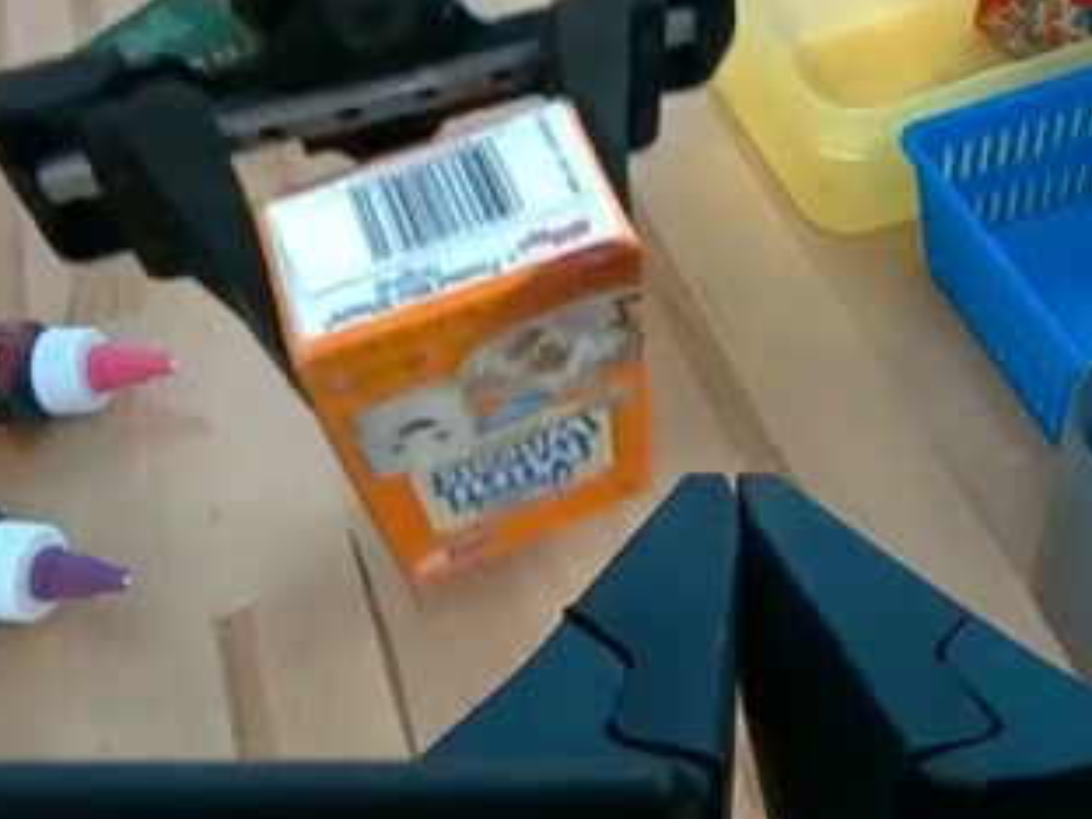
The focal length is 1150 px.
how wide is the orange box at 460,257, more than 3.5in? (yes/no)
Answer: no
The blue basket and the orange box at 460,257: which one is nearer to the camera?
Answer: the orange box
